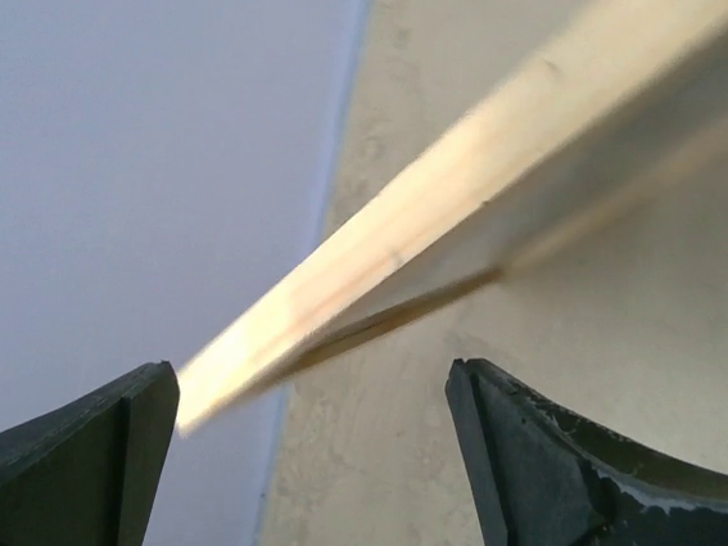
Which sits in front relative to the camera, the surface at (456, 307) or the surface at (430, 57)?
surface at (456, 307)
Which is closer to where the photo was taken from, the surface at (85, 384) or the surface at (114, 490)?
surface at (114, 490)
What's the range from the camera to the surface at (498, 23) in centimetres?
54.9
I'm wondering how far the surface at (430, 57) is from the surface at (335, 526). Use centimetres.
51.4
